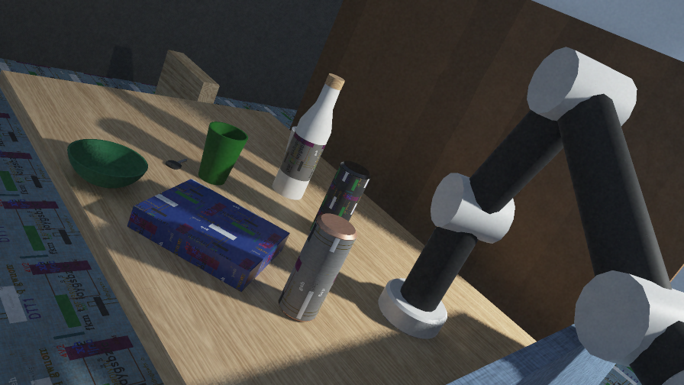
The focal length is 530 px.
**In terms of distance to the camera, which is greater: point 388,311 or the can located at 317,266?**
Point 388,311.

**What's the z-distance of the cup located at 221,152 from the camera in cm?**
84.9 centimeters.

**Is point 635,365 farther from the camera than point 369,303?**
Nope.

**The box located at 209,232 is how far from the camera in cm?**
68.5 centimeters.

